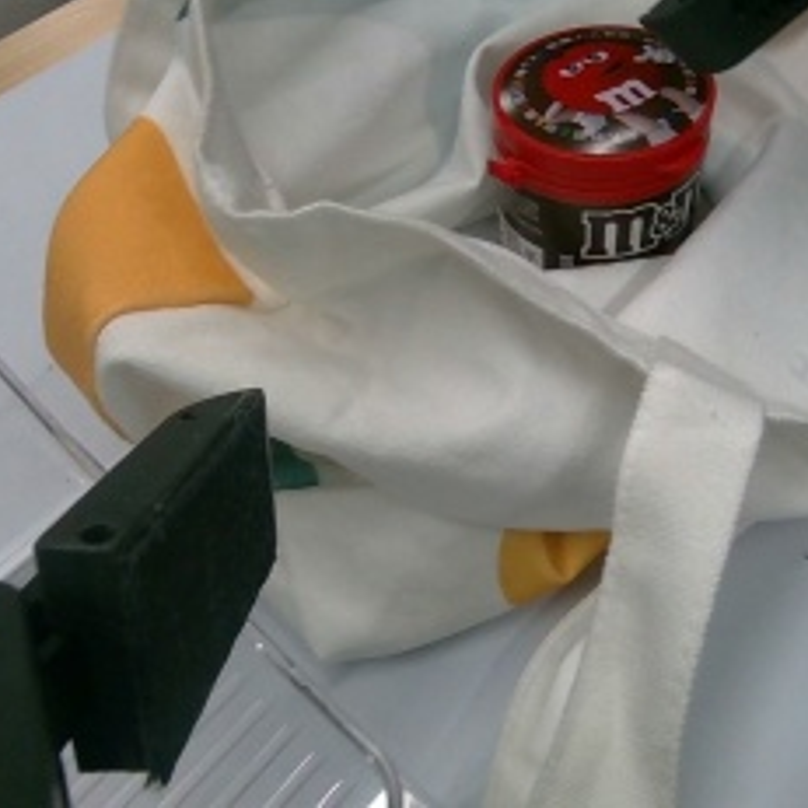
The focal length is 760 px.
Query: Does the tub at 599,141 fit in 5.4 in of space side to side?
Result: Yes
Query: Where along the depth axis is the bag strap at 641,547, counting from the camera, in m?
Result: 0.137 m.
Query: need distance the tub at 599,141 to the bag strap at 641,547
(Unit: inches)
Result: Approximately 4.5 in.
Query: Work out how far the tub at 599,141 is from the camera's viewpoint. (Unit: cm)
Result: About 20.1 cm.
